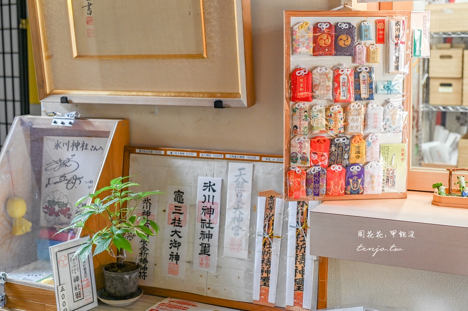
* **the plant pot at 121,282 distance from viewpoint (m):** 1.60
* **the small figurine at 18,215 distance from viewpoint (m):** 1.74
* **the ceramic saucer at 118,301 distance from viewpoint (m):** 1.59
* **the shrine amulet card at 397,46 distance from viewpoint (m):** 1.47
